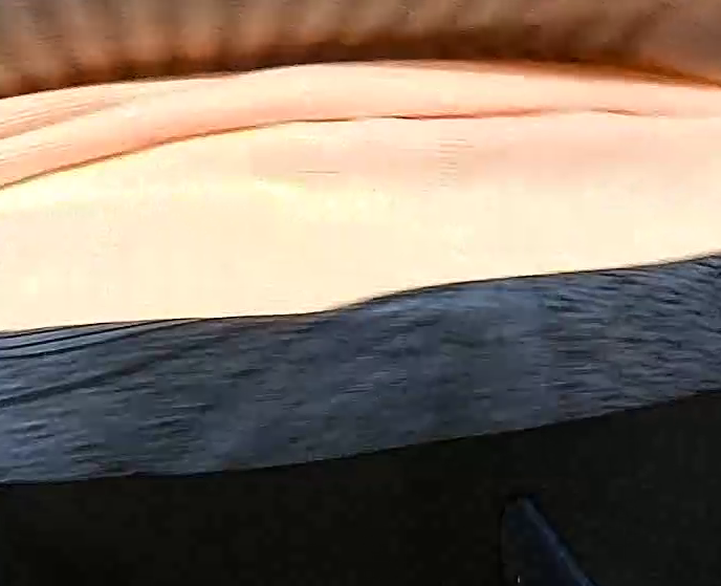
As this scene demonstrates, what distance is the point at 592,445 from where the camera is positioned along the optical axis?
0.125 metres

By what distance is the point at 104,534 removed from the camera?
109 millimetres

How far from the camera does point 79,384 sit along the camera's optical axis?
115 millimetres

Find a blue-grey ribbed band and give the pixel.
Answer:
(223, 387)

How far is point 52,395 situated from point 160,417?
22 mm

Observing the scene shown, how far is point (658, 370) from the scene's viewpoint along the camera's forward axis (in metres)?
0.132

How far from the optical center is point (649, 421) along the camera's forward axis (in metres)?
0.128

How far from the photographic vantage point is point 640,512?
12.0cm

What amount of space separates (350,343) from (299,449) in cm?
2.2

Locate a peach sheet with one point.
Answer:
(223, 219)

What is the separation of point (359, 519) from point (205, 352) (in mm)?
43

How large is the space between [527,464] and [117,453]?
8.0cm

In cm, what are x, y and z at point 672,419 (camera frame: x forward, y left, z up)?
(12.8, -7.0, -2.7)

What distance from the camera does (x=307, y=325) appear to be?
12.3cm

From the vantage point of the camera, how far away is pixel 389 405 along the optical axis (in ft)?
0.402

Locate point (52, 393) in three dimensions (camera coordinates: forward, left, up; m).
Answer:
(0.114, 0.059, -0.020)
